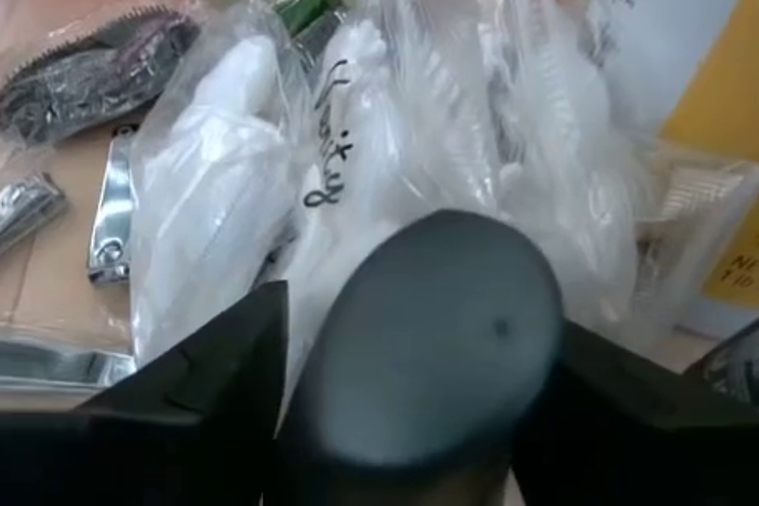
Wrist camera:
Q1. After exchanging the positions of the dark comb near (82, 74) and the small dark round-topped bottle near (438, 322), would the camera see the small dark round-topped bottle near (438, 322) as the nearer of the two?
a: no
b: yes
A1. a: no

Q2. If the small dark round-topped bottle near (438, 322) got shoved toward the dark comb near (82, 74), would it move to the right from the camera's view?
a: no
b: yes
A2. a: no

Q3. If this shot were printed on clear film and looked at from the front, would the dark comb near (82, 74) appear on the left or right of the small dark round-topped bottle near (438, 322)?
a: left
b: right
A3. a: left

